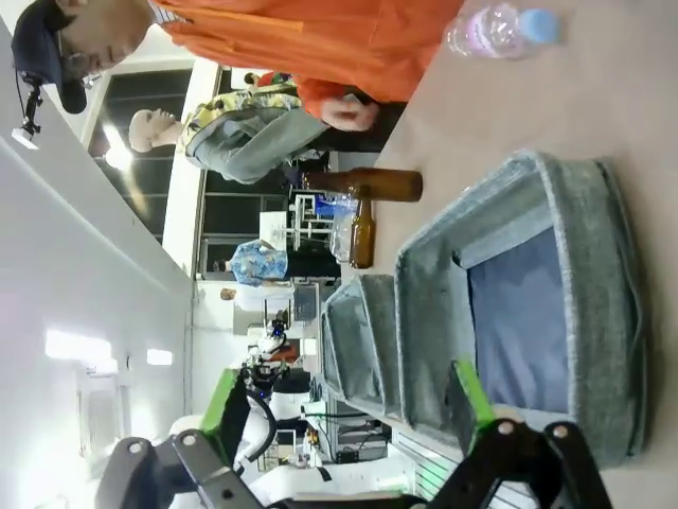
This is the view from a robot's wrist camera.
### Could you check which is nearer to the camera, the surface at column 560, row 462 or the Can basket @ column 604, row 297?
the surface at column 560, row 462

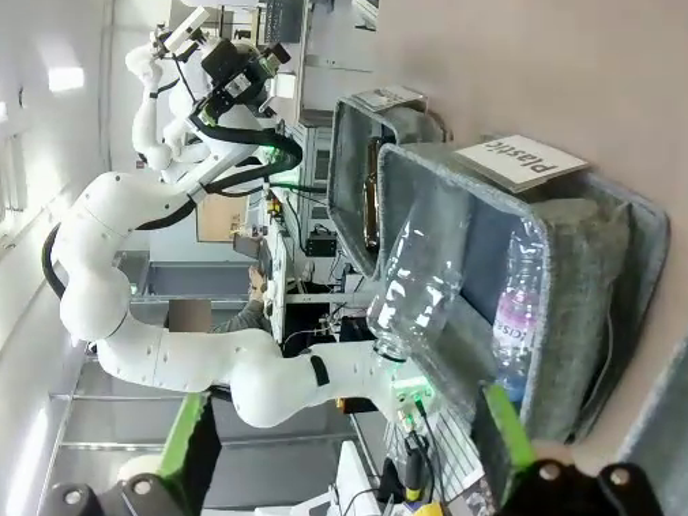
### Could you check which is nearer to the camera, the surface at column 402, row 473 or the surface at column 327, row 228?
the surface at column 402, row 473

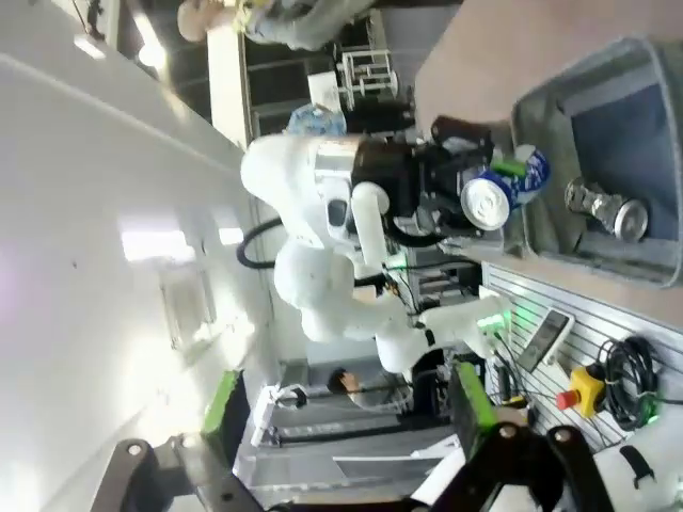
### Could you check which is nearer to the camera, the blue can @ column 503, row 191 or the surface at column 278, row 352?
the blue can @ column 503, row 191

